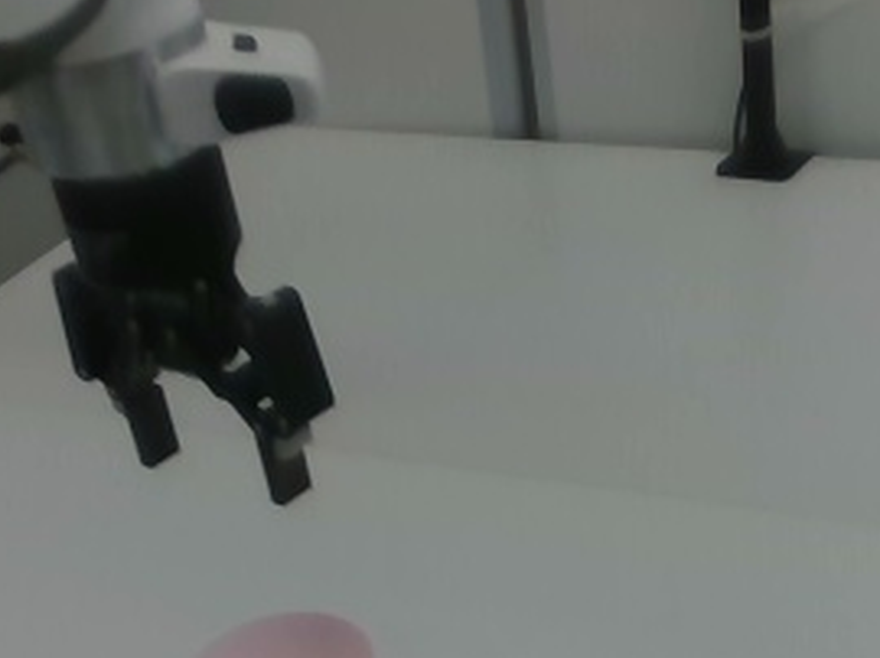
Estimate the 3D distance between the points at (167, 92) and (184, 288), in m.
0.093
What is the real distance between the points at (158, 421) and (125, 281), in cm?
12.1
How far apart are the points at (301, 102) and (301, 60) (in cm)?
1.8
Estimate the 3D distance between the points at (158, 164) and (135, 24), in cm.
6.2
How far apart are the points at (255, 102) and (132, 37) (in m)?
0.057
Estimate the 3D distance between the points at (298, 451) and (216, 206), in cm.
11.6
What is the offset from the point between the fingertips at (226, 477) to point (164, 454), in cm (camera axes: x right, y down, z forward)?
-3.4, -1.2, 2.6
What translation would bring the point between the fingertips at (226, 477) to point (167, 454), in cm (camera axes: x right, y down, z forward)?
-3.2, -1.3, 2.7
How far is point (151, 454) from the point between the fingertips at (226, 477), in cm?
4.5
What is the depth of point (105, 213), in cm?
84.1
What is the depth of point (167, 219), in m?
0.844
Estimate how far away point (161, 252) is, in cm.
85.0
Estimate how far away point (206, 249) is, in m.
0.860
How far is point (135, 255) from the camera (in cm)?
84.9
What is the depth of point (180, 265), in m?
0.855
